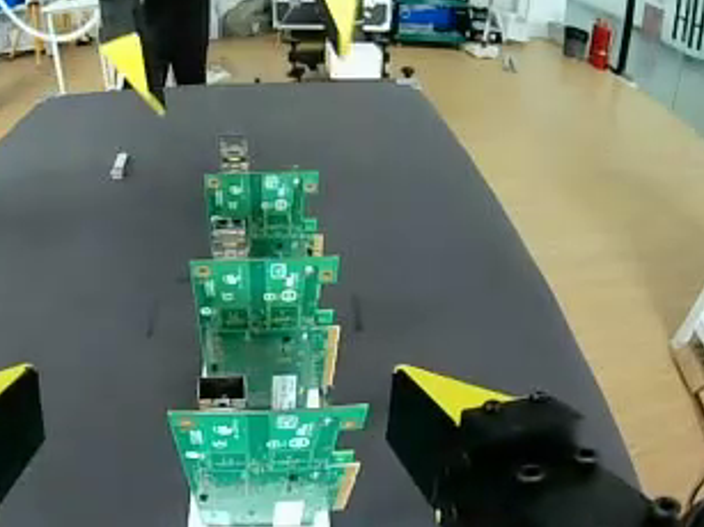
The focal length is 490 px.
Input: How distant is point column 280, row 67 from point column 448, row 244 in mm?
Output: 2647 mm
Input: Give the depth of point column 448, row 244 relative to the camera. In mm, please.
Output: 469 mm
Input: Compute the depth difference, point column 280, row 67 minus point column 624, row 399. In mm, please.
Output: 1600 mm
Input: What's the range from the camera to point column 287, row 431 in mm?
Output: 155 mm
Input: Tell me: point column 464, row 214 or point column 604, row 447, which is nearer the camera?
Output: Point column 604, row 447
